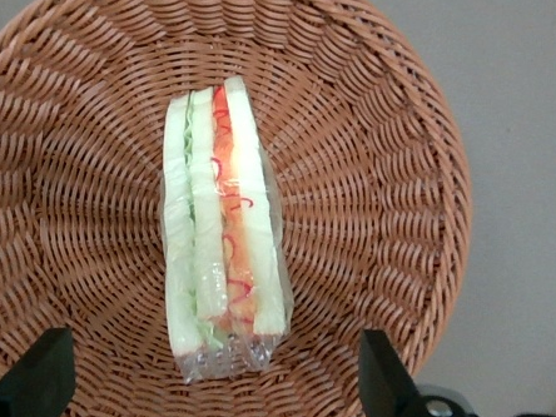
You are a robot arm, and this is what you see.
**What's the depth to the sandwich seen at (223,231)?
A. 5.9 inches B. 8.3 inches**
B

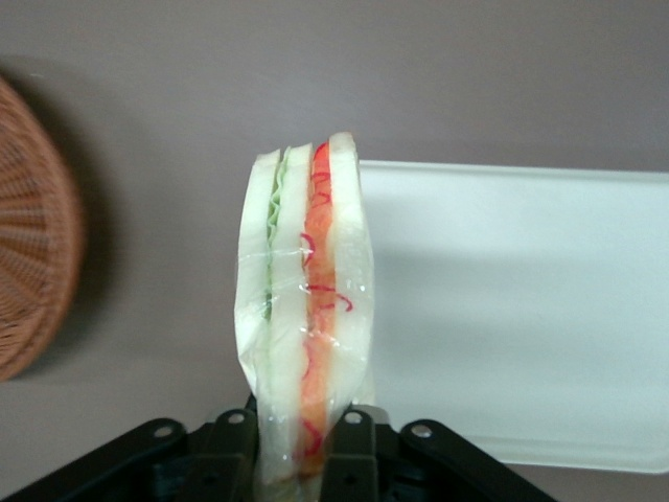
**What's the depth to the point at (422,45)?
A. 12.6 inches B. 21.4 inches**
A

